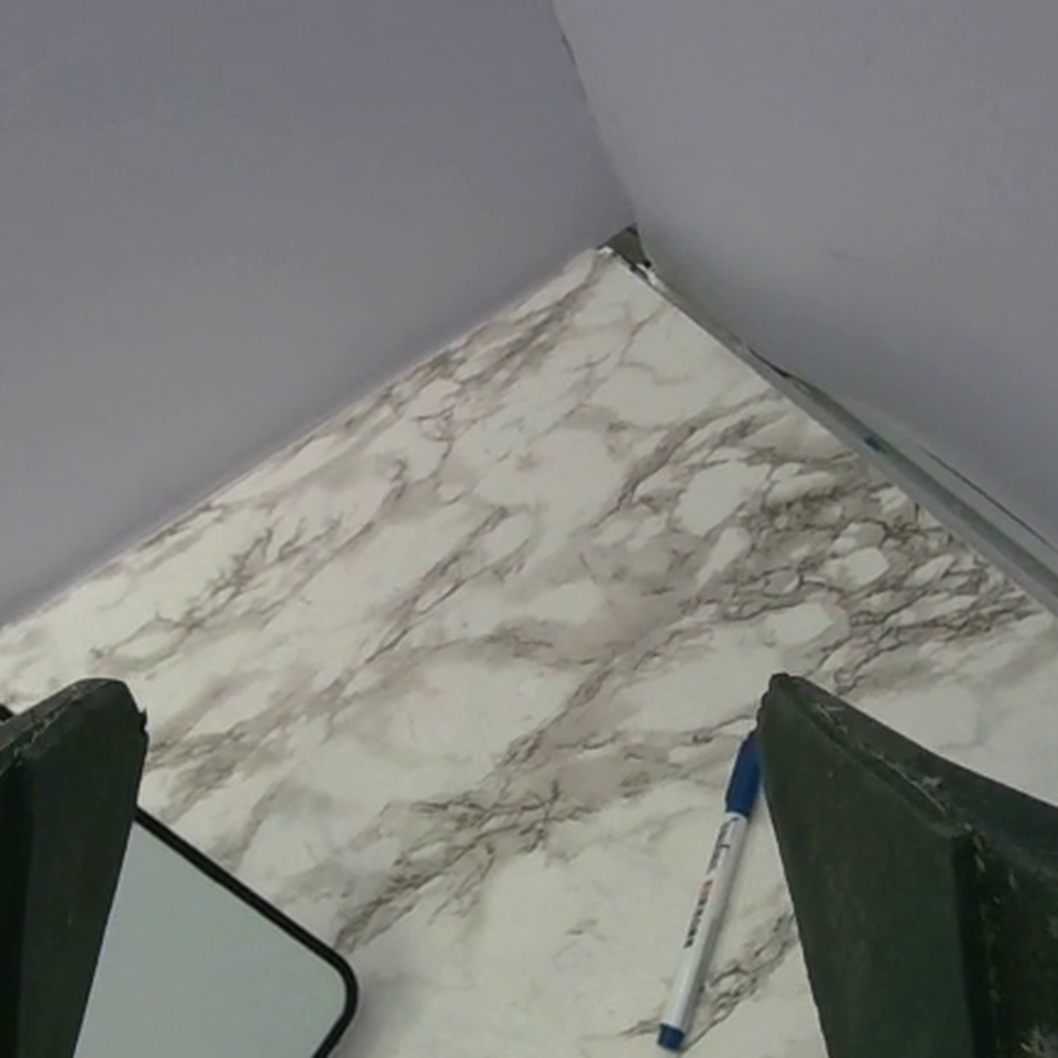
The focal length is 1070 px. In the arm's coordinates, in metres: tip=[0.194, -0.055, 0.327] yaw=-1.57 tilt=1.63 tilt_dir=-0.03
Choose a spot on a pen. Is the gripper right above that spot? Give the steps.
Pen: at (718, 887)
Where the gripper would land: below the image
Error right in the image: about -0.023 m
Error up in the image: about 0.121 m
Image right, in the arm's axes = (cos(yaw), sin(yaw)) = (cos(-1.57), sin(-1.57)) = (0.001, -1.000)
Image up, in the arm's axes = (-sin(yaw), cos(yaw)) = (1.000, 0.001)
Move = error right * image right + error up * image up = -0.023 * (0.001, -1.000) + 0.121 * (1.000, 0.001) = (0.121, 0.023) m
New position = tip + move = (0.194, -0.055) + (0.121, 0.023) = (0.315, -0.032) m
Length of the move = sqrt(0.121^2 + 0.023^2) = 0.123 m
Lined up (within 0.02 m)? 0.123 >= 0.02, so no
